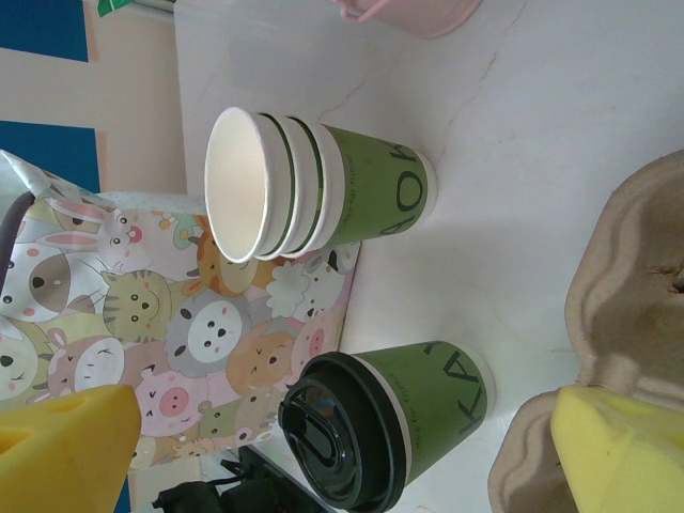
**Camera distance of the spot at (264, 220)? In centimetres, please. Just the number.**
21.2

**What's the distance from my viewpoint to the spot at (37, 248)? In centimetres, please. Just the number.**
23.1

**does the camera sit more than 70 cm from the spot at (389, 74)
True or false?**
False

